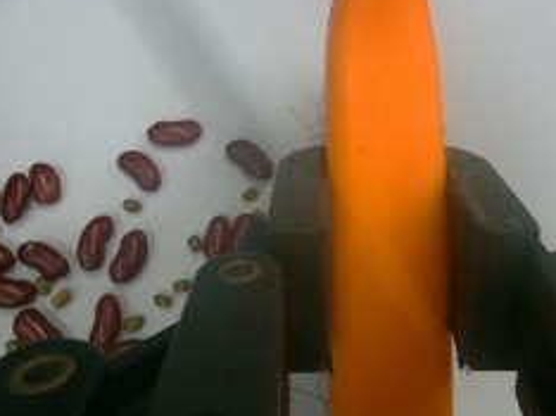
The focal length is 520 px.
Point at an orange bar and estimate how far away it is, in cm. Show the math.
Location: (388, 412)
Edges: (331, 197), (443, 196)
Size in pixels = sqrt((443 - 331)^2 + (197 - 196)^2) = 112 px
True size: about 1.8 cm
Distance = focal length * true size / size in pixels = 520 * 1.8 / 112 = 8.4 cm
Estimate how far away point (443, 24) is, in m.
0.207
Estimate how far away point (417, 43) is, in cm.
8.0
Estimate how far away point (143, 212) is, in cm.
16.3
